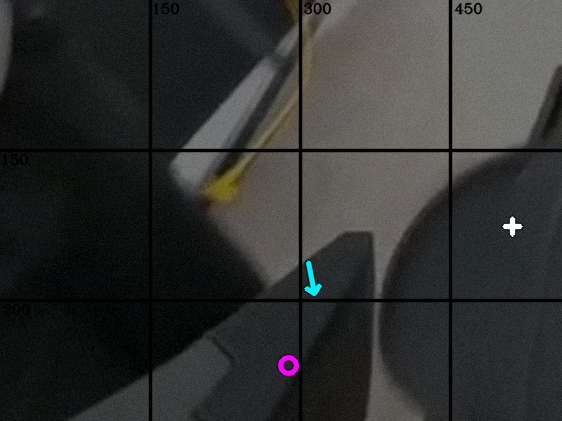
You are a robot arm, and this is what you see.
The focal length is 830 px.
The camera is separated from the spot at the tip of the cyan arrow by 86 millimetres.
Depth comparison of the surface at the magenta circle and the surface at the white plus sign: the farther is the surface at the white plus sign.
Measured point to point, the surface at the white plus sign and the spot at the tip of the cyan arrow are 135 millimetres apart.
